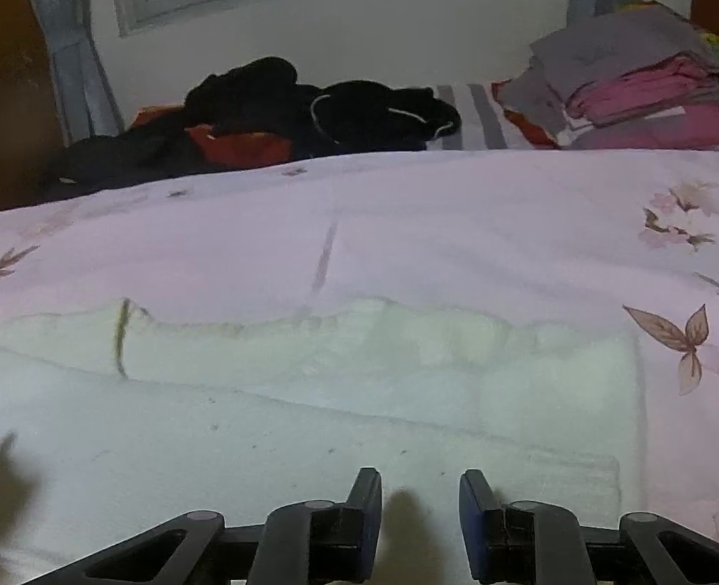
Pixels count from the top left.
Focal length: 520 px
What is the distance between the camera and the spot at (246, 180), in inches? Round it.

18 inches

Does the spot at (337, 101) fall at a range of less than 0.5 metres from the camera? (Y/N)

N

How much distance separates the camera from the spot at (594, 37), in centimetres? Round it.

126 centimetres

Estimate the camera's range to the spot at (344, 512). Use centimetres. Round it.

10 centimetres

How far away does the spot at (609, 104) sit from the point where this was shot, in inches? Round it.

42 inches

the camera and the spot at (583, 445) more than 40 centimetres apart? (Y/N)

N

